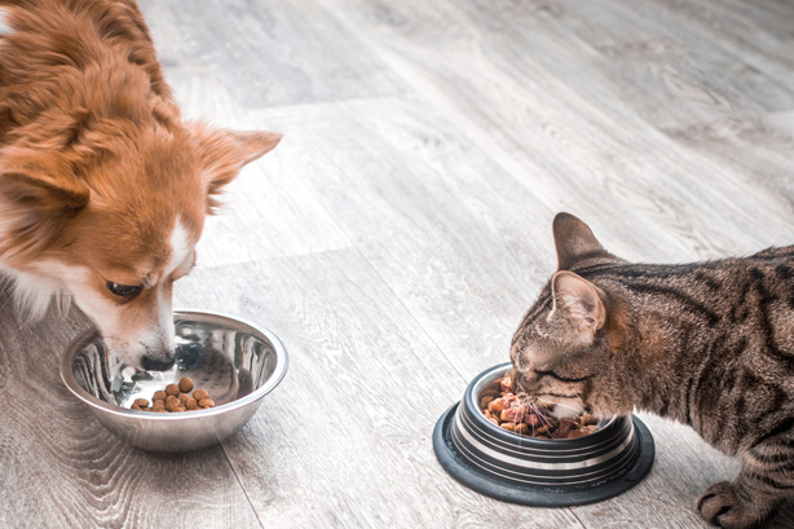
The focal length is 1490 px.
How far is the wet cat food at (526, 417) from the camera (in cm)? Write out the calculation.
Edge pixels: (488, 385), (586, 435)
Real size ~ 7.8 cm
Size in the image = sqrt((586 - 488)**2 + (435 - 385)**2) = 110 px
Distance from the camera = focal length * real size / size in the image = 1490 * 7.8 / 110 = 105.7 cm
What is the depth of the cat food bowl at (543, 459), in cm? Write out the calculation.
Edge pixels: (448, 409), (634, 486)
Real size ~ 13.9 cm
Size in the image = sqrt((634 - 448)**2 + (486 - 409)**2) = 201 px
Distance from the camera = focal length * real size / size in the image = 1490 * 13.9 / 201 = 103.0 cm
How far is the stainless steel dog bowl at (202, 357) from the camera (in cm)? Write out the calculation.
Edge pixels: (68, 391), (285, 347)
Real size ~ 16.1 cm
Size in the image = sqrt((285 - 68)**2 + (391 - 347)**2) = 221 px
Distance from the camera = focal length * real size / size in the image = 1490 * 16.1 / 221 = 108.5 cm
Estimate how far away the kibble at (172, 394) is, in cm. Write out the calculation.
Edge pixels: (130, 407), (210, 396)
Real size ~ 5.8 cm
Size in the image = sqrt((210 - 130)**2 + (407 - 396)**2) = 81 px
Distance from the camera = focal length * real size / size in the image = 1490 * 5.8 / 81 = 106.7 cm
